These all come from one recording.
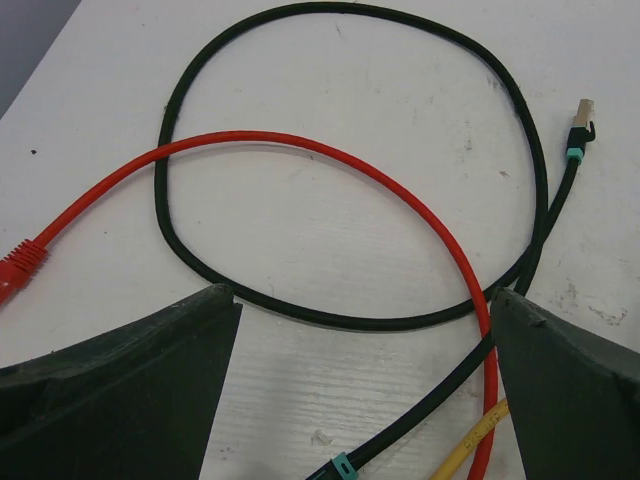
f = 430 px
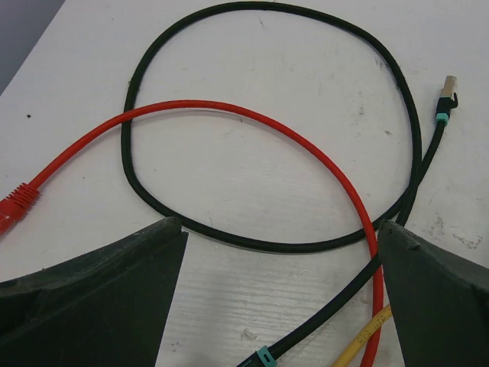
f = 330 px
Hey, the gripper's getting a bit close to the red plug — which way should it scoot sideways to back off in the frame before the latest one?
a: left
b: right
b
